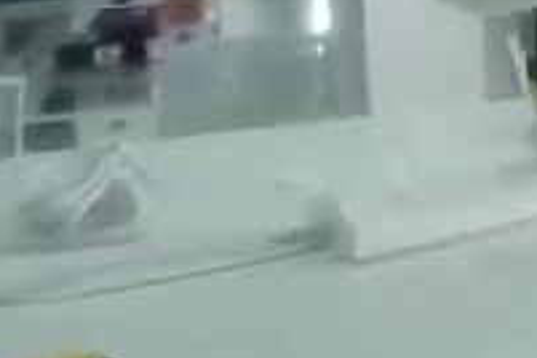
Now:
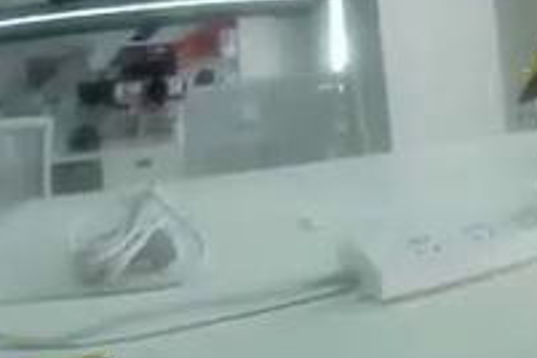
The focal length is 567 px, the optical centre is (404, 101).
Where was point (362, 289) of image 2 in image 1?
[334, 248]
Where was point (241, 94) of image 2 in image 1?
[219, 55]
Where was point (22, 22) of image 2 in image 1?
out of view
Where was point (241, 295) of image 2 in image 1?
[201, 252]
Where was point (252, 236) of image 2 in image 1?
[219, 192]
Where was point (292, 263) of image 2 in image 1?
[259, 219]
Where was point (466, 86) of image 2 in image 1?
[447, 57]
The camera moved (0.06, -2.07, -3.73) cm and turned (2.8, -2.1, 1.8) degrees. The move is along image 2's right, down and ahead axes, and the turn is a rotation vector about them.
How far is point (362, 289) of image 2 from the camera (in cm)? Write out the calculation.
Match in image 1: (334, 248)
Lens distortion: too large to triangulate
Estimated depth ≈ 37.0 cm
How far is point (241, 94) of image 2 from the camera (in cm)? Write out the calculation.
Match in image 1: (219, 55)
Lens distortion: too large to triangulate
Estimated depth ≈ 145.6 cm
